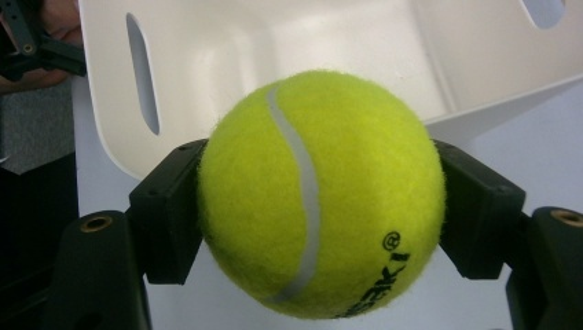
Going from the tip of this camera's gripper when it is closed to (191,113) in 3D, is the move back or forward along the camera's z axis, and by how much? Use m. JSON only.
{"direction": "forward", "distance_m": 0.150}

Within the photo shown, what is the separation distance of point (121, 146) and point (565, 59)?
0.26m

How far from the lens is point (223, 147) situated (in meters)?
0.08

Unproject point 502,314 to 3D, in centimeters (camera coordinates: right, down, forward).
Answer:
(16.7, 11.8, 23.4)

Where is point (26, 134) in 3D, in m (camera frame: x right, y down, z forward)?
(-1.043, -0.121, 1.171)

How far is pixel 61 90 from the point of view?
46.35 inches

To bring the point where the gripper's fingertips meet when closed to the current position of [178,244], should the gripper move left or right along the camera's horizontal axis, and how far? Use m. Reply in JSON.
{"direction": "left", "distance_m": 0.037}

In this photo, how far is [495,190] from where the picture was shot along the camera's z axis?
0.07m

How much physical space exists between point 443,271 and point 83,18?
0.29 meters

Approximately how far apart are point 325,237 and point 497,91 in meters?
0.24

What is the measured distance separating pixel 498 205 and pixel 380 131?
3.4 cm

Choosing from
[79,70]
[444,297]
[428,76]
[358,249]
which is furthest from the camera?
[428,76]

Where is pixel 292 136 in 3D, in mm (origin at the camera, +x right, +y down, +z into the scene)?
(0, -6, 69)

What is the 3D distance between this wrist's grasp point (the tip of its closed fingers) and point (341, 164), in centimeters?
4.7

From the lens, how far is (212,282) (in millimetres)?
254

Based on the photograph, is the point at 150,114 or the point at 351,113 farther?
the point at 150,114

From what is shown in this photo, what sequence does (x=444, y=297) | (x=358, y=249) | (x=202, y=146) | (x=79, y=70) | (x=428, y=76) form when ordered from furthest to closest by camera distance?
(x=428, y=76) > (x=444, y=297) > (x=79, y=70) > (x=202, y=146) > (x=358, y=249)

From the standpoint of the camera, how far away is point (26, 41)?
0.18 metres

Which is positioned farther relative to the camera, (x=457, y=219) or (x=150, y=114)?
(x=150, y=114)

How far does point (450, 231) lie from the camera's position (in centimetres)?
8.6

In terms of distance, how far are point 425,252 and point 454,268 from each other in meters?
0.21

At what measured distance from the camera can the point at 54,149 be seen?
115.8 cm

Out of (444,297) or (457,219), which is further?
(444,297)

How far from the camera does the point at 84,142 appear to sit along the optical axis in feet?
0.97

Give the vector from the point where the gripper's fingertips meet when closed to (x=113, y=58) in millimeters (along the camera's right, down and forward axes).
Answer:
(-102, -63, 44)

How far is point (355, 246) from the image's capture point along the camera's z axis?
0.07m

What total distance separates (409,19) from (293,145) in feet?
0.94
